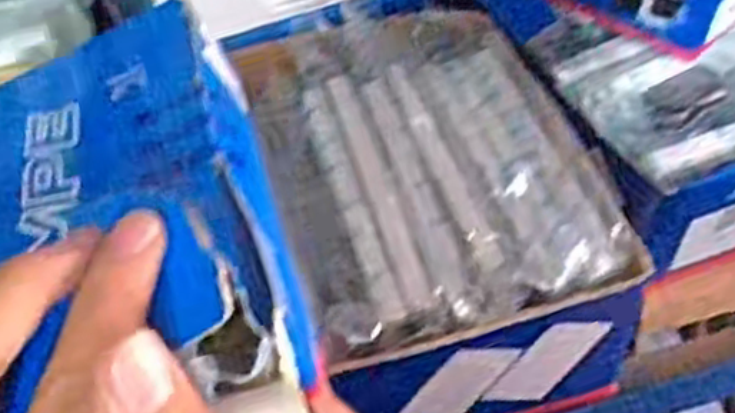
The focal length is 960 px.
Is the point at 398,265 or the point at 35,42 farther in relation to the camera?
the point at 35,42

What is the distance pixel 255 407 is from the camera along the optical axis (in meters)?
0.215

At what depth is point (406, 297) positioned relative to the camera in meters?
0.340

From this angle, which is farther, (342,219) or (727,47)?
(727,47)

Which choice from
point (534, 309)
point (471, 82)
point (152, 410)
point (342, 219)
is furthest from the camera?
point (471, 82)

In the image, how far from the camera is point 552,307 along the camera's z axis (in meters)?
0.332

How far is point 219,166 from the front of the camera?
250 millimetres

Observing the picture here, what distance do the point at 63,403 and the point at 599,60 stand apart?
280 mm

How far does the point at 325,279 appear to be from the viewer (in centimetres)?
34.7

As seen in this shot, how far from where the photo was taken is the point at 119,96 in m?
0.287

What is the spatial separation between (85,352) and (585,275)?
0.617 feet

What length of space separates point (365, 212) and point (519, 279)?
64 mm

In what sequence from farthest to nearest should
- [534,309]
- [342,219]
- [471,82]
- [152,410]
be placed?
[471,82] > [342,219] > [534,309] > [152,410]

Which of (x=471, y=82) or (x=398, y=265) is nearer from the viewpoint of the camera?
(x=398, y=265)

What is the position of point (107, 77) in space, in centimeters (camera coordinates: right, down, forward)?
(-8.2, -4.0, 29.6)

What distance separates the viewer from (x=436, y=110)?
0.399 m

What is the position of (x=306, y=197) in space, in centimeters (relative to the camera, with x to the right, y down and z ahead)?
(-2.4, -0.3, 37.2)

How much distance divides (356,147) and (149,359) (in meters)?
0.203

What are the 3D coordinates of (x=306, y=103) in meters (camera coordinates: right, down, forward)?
(-0.026, -0.043, 0.402)

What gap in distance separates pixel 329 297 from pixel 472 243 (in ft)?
0.187

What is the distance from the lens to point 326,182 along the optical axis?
378 mm

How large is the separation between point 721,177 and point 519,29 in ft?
0.335

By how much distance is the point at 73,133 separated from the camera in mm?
282
